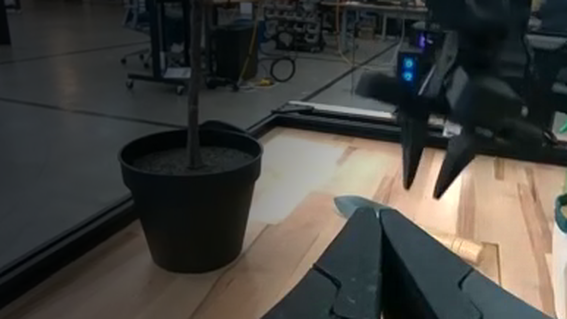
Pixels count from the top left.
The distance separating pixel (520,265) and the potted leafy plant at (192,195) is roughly 29.3 cm.
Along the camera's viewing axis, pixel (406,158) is 47.6 cm out.
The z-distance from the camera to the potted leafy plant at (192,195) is 40.0 cm.
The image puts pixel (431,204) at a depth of 50.9 cm.
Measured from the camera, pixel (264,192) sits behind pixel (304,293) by 47.0 cm.
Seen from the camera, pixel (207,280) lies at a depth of 40.5 cm.
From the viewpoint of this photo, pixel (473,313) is 5.9 cm away.
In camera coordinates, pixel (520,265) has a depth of 40.5 cm.
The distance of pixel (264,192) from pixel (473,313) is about 48.1 cm.
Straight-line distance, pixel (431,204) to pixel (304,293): 47.0 cm.
